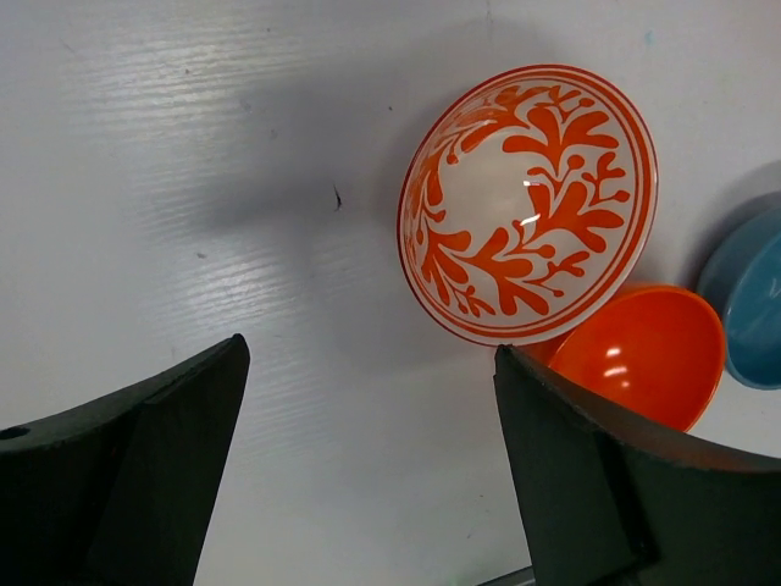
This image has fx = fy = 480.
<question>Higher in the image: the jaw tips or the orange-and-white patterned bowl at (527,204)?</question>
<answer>The orange-and-white patterned bowl at (527,204) is higher in the image.</answer>
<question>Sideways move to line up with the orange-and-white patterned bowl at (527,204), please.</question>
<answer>Should be 7.4 cm right.</answer>
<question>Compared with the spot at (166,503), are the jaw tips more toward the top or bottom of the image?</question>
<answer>The jaw tips are closer to the top edge than the spot at (166,503).</answer>
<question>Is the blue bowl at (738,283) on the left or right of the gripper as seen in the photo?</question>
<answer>Right.</answer>
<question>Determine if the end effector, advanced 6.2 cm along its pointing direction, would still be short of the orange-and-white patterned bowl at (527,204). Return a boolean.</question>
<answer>True</answer>
